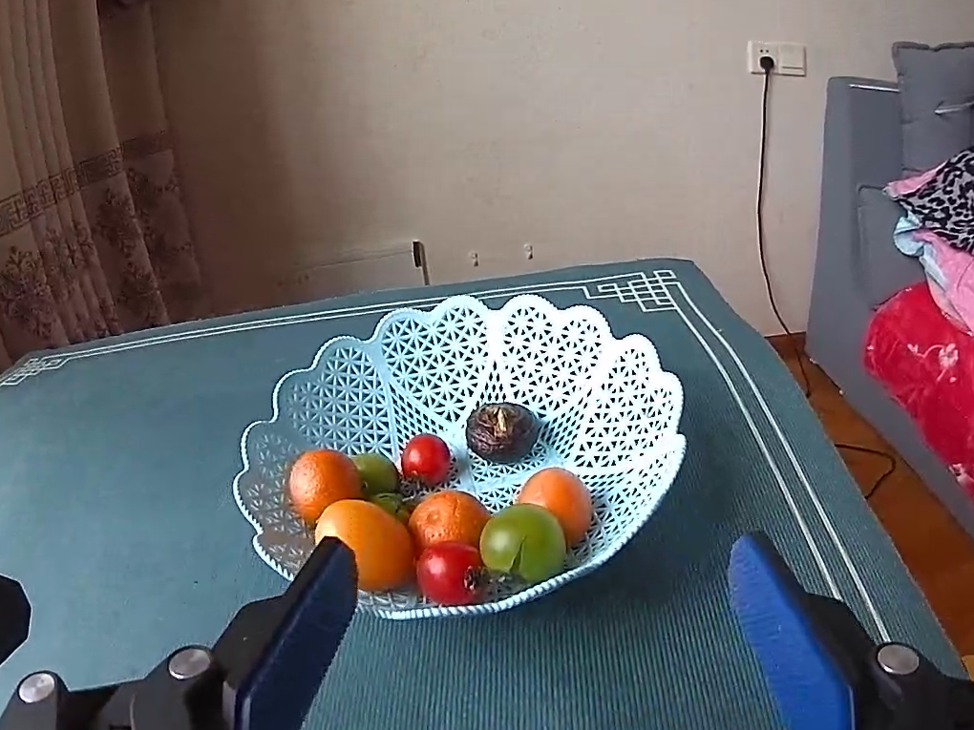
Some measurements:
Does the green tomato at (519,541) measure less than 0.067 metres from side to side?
Yes
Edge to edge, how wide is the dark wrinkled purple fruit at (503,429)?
Around 0.038 metres
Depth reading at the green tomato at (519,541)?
Around 0.220 metres
